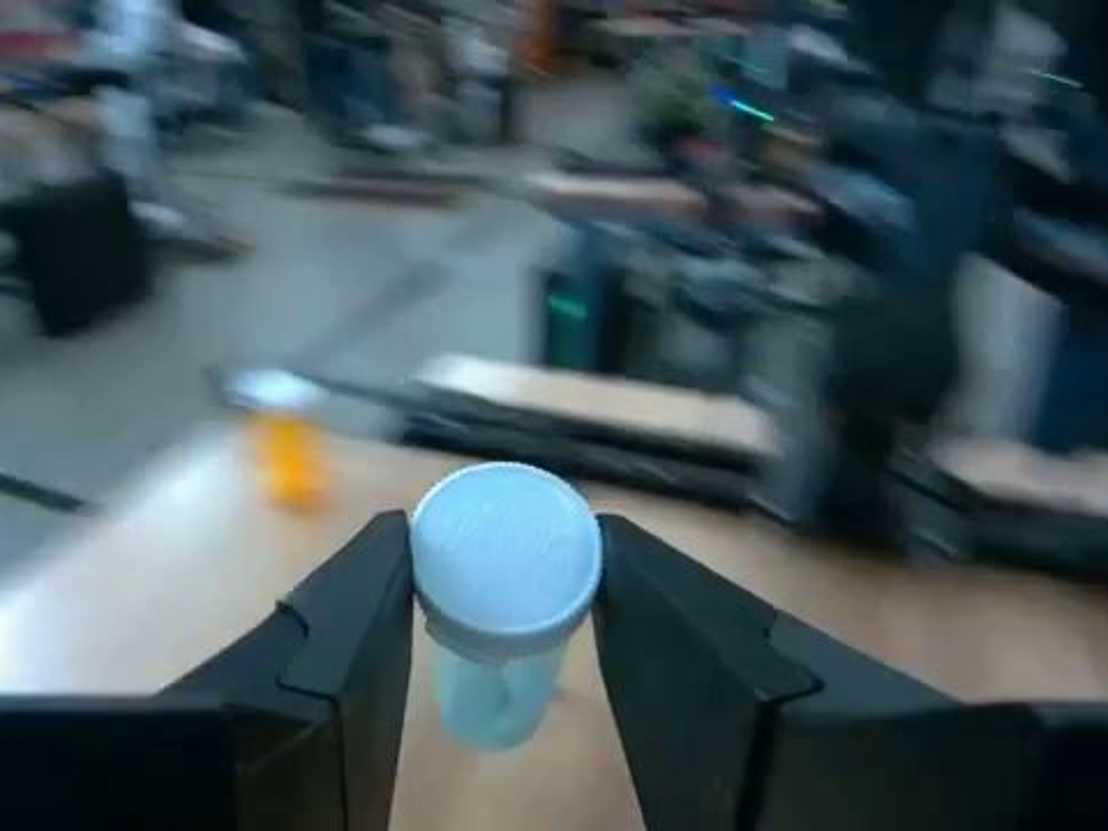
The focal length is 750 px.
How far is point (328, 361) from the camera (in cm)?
273.8
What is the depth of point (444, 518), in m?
0.10
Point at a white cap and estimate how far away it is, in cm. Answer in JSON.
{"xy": [504, 529], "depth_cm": 10.3}
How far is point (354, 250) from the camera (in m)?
3.82
